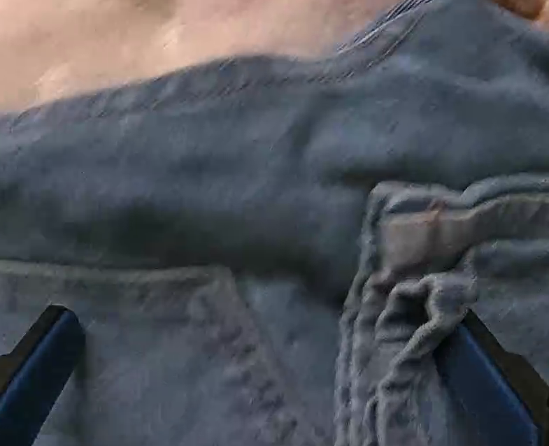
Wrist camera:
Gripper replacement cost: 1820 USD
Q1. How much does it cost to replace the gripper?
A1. Replacing the gripper costs 1820 USD.

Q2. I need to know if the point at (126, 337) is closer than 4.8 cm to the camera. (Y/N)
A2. N

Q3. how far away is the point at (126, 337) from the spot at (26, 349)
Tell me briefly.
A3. 2.7 cm or so.

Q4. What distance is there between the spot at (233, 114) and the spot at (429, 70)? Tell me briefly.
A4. About 5.0 cm, straight-line.

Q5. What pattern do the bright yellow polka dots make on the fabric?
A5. The fabric has no yellow polka dots; it is a plain dark blue-grey.

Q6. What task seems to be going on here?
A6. The gripper seems to be handling a piece of clothing, perhaps to fold or straighten it.

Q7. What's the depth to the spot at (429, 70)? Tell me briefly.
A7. The camera is 9.6 cm from the spot at (429, 70).

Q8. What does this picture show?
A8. It is a close-up of a dark blue-grey garment with stitched seams and pockets, lying on a pale tan surface, with two dark gripper fingers at the lower edges.

